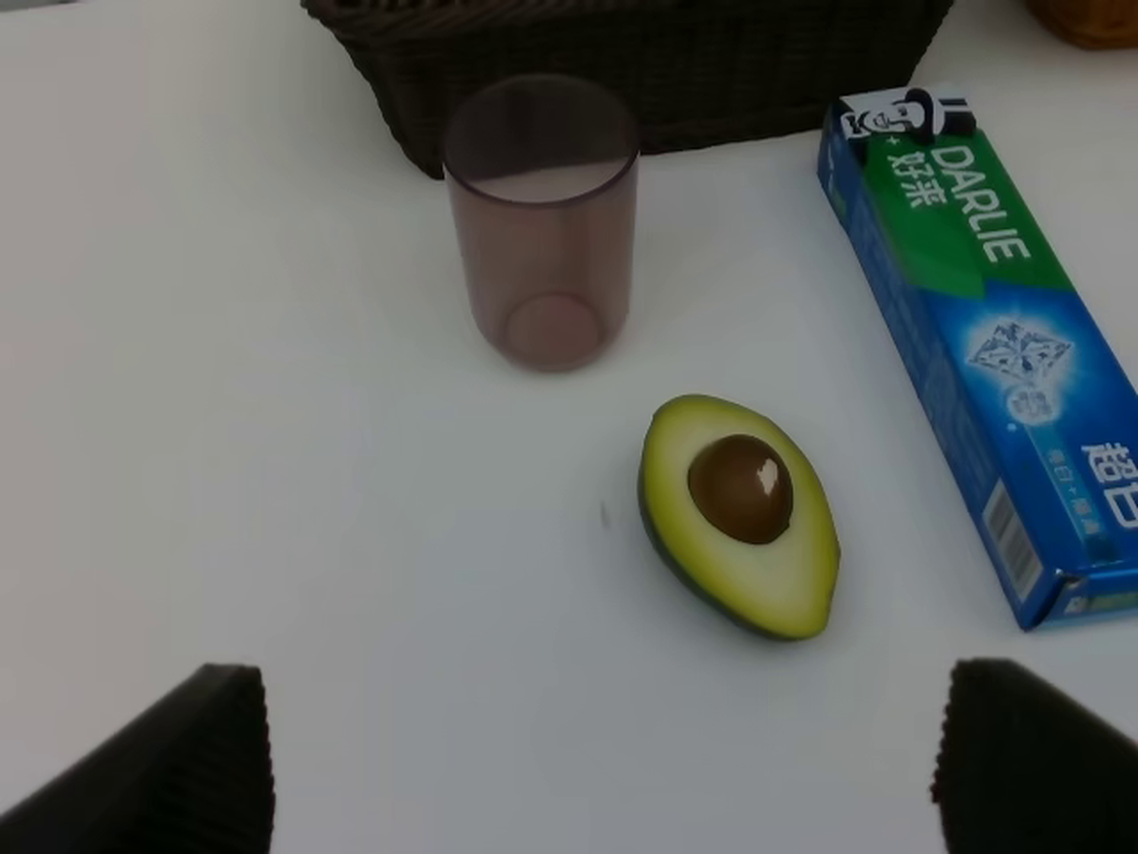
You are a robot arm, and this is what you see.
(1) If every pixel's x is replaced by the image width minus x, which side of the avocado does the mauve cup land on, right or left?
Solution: right
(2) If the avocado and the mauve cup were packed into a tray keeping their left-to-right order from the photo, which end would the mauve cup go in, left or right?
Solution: left
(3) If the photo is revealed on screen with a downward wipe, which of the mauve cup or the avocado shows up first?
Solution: the mauve cup
